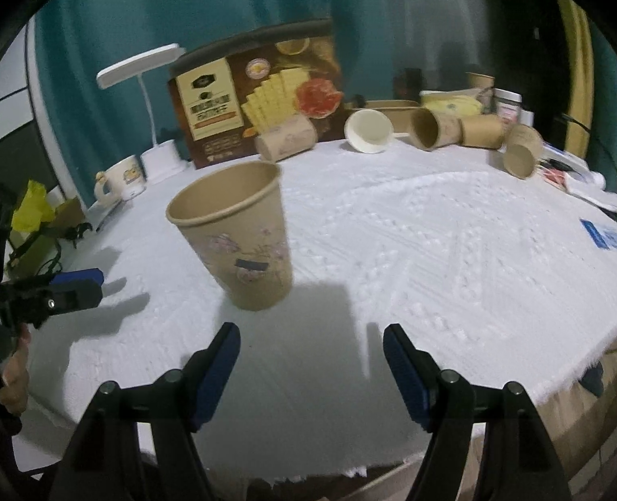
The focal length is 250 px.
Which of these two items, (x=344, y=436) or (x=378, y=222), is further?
(x=378, y=222)

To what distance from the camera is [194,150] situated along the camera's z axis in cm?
46.2

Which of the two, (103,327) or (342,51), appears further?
(342,51)

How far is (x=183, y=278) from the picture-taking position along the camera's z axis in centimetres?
21.0

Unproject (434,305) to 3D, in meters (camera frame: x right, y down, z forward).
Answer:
(0.083, 0.036, 0.147)

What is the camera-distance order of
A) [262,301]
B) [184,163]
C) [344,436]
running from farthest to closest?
[184,163]
[262,301]
[344,436]

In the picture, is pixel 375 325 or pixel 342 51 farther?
pixel 342 51

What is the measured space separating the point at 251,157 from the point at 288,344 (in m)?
0.415

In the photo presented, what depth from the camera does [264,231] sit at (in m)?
0.133

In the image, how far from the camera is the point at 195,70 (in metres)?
0.348

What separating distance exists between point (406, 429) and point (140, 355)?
189 mm

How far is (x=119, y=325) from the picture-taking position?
0.173 metres

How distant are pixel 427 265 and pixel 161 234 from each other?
1.011ft

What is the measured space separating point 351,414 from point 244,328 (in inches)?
3.54

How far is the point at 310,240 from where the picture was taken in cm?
22.1

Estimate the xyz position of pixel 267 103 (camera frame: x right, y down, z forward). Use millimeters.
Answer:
(-78, -281, 409)

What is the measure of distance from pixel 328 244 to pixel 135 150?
0.666 meters

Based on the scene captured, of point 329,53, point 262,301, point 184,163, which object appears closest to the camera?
point 262,301

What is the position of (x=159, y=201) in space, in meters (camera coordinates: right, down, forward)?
(-0.270, -0.092, 0.387)

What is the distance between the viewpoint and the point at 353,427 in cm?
10.0

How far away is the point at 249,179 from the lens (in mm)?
171

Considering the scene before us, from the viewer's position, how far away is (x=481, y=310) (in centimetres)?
13.4

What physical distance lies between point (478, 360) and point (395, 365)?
68 mm
